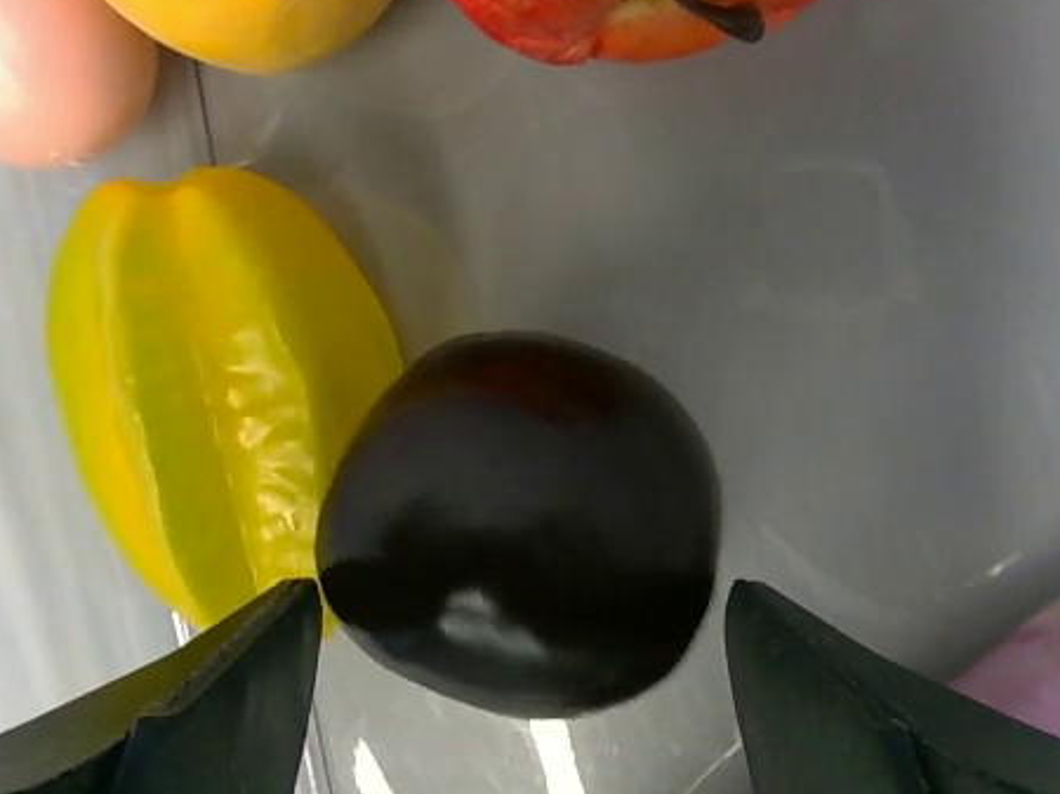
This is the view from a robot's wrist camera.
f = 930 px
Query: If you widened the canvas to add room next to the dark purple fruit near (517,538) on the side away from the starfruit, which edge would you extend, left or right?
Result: right
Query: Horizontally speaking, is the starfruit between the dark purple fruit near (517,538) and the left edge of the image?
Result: yes
